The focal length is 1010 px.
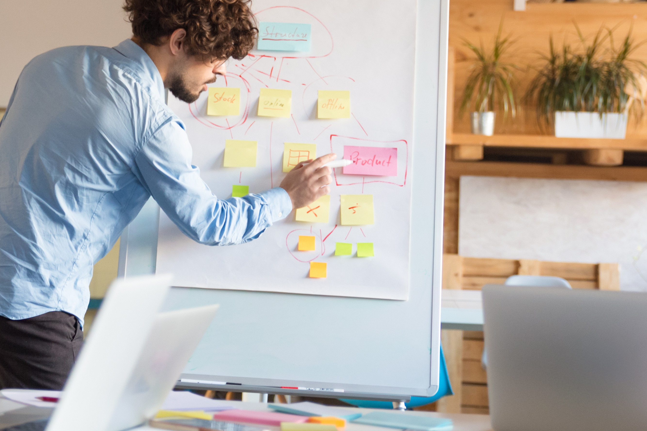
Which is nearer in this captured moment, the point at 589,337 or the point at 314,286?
the point at 589,337

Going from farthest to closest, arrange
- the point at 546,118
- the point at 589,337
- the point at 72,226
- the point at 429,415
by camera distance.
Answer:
1. the point at 546,118
2. the point at 72,226
3. the point at 429,415
4. the point at 589,337

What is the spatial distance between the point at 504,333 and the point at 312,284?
3.15 feet

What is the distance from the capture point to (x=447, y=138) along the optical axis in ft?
13.9

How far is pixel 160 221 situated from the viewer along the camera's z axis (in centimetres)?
238

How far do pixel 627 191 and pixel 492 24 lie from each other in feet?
3.13

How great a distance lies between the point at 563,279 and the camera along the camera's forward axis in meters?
4.18

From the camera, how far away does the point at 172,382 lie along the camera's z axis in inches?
58.1

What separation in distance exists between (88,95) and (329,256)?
688mm

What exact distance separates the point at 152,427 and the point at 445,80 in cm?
125

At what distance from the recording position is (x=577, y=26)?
172 inches

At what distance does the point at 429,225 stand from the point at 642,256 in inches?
94.2

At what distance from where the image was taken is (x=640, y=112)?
4.34m

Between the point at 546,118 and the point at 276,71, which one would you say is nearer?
the point at 276,71

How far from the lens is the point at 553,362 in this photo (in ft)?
4.77

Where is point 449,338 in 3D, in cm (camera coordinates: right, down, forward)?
(49, 49, 408)

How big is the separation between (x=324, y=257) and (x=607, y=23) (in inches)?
96.0

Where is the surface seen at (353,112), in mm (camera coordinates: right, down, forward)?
(70, -245, 2421)

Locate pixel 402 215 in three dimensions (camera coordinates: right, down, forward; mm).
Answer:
(183, 0, 2412)

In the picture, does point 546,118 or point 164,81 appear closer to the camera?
point 164,81

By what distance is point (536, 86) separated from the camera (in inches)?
171

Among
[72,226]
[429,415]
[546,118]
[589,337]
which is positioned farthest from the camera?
[546,118]

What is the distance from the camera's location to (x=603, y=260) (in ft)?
15.0
